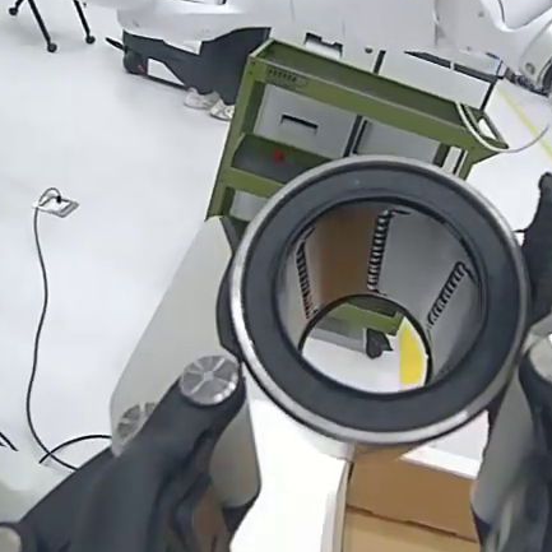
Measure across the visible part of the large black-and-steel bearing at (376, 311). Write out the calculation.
Actual span ≈ 4.7 cm
Endpoints: (355, 442), (402, 160)
Span in the image = √((402 - 355)² + (442 - 160)²) = 286 px
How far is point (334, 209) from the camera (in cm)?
10.7
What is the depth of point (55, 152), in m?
2.40
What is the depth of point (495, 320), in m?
0.10
